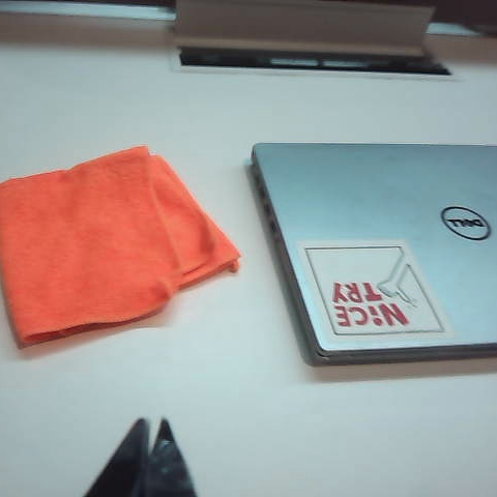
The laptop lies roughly 0.319 metres from the fingertips.
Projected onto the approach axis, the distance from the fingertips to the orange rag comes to 0.245 metres.
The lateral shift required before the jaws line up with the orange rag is 0.065 metres left.
